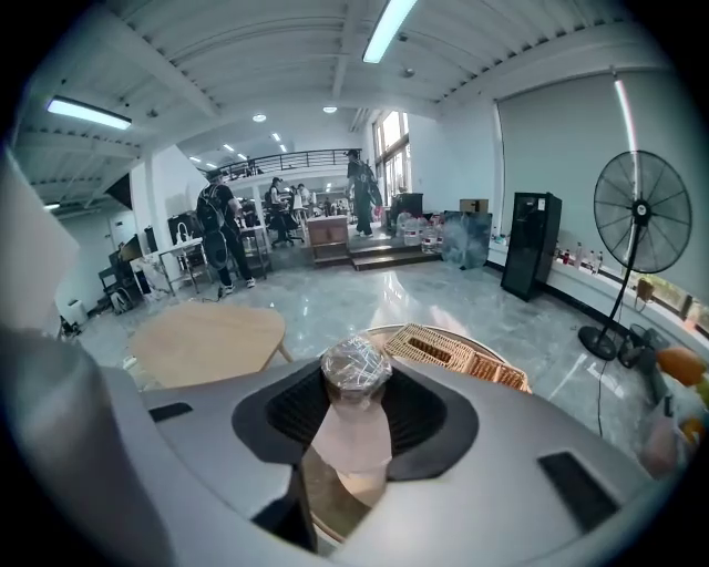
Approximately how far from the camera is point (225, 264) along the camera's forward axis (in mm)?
1843

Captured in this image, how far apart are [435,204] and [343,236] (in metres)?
2.366

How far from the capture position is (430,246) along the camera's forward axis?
9.242ft

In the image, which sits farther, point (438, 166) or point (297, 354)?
point (438, 166)

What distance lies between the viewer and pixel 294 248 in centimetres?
304.2

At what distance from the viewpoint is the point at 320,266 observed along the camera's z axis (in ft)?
9.442

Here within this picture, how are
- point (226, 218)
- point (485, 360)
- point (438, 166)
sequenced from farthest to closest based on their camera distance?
1. point (438, 166)
2. point (226, 218)
3. point (485, 360)

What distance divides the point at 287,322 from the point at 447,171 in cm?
383.8

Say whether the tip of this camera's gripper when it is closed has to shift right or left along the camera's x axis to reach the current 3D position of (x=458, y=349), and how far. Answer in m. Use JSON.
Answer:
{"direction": "right", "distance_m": 0.254}

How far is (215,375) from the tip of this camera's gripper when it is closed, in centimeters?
58.7

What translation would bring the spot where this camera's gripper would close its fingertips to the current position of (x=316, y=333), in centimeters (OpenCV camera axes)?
(-31.5, 40.7, 120.4)

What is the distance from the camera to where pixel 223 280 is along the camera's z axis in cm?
204.9

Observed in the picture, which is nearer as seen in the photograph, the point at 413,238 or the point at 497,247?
the point at 497,247

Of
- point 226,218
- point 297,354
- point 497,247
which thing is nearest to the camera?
point 297,354

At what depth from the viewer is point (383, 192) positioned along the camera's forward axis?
614.7 centimetres

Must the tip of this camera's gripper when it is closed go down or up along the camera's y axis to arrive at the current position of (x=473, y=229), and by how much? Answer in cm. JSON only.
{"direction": "up", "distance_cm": 74.8}

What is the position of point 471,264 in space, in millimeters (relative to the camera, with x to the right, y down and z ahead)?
(1792, -210, 2296)

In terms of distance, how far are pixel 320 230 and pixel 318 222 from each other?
14.4 centimetres

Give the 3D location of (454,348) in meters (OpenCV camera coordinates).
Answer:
(0.241, 0.172, 0.355)

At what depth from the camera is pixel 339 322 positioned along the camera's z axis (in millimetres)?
1432

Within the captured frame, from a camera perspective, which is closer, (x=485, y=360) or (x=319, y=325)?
(x=485, y=360)

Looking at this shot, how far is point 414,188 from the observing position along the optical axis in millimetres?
4122

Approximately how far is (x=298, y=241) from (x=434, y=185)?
3.322m

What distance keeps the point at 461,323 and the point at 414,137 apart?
184.60 inches

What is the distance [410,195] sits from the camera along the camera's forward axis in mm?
3311

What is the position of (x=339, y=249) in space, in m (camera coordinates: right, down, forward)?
(-0.293, -0.506, 2.988)

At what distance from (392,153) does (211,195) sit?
5.902 meters
